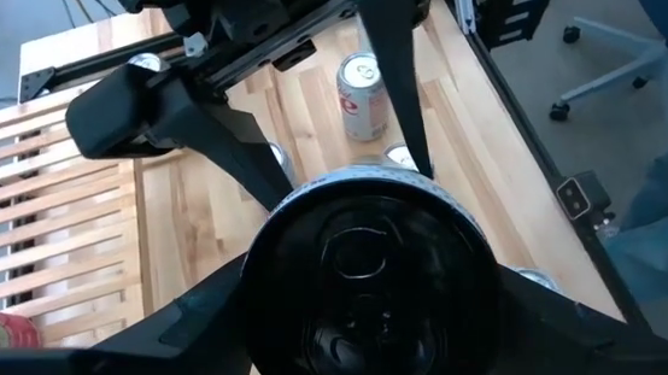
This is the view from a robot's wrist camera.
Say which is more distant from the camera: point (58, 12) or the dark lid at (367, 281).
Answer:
point (58, 12)
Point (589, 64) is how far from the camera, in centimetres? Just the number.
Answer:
152.4
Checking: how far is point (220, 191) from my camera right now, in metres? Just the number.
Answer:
0.565
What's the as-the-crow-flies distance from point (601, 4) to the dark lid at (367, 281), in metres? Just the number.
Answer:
2.044
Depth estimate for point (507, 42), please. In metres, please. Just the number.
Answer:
0.826
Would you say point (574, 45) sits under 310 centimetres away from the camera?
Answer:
Yes.
